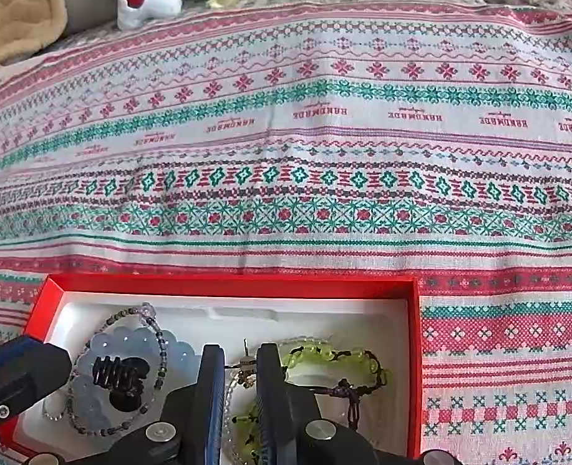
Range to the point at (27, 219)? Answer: ~27.1 cm
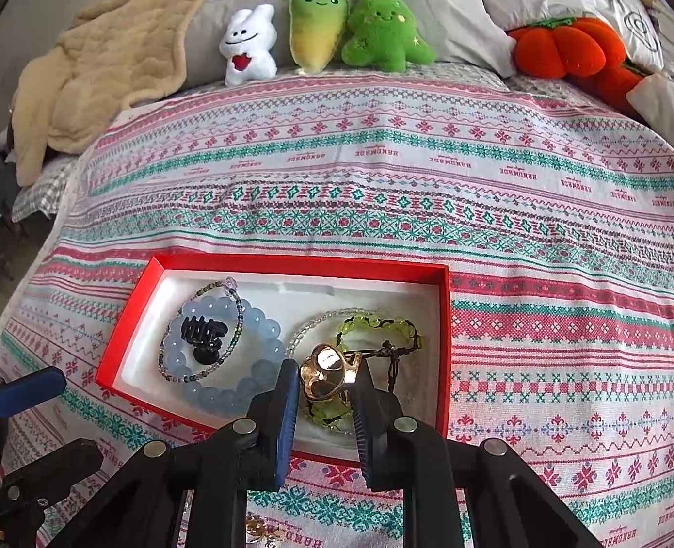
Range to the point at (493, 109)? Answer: ~28.1 cm
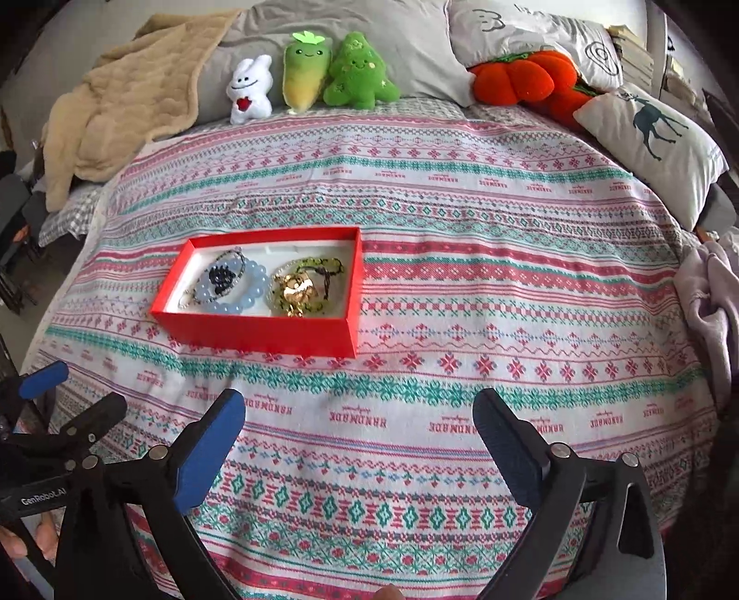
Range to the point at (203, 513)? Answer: ~14.4 cm
